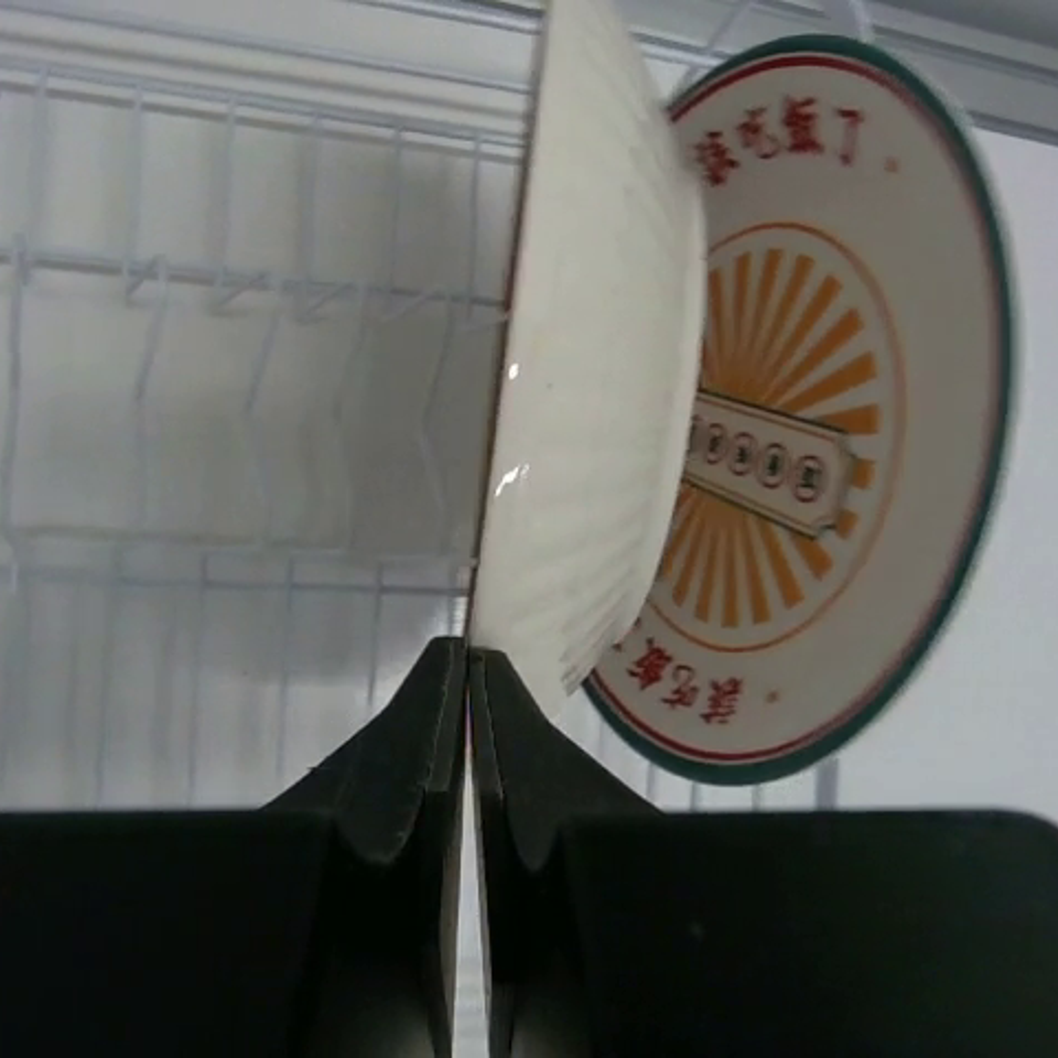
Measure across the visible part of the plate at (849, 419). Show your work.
Physical size: about 17.9 cm
Opposite edges: (765, 779), (871, 48)
Size in pixels = sqrt((871 - 765)^2 + (779 - 48)^2) = 739 px
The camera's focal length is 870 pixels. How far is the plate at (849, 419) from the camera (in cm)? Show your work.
Distance from the camera = focal length * physical size / size in pixels = 870 * 17.9 / 739 = 21.1 cm
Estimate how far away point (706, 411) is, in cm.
28.3
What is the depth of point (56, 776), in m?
0.31
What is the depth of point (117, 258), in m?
0.32
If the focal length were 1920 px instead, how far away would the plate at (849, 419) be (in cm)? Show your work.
Distance from the camera = focal length * physical size / size in pixels = 1920 * 17.9 / 739 = 46.5 cm
